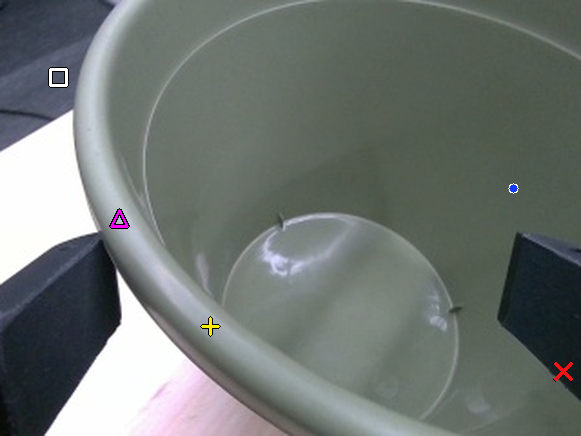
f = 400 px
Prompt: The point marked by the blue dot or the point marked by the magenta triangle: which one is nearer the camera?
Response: The point marked by the magenta triangle is closer to the camera.

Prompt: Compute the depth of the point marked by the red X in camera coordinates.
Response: The depth is 7.6cm.

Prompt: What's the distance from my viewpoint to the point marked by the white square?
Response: Roughly 141.9cm from the viewpoint.

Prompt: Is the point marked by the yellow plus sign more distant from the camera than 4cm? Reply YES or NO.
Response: YES

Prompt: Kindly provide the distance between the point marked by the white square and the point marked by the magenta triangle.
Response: 166.4cm or so.

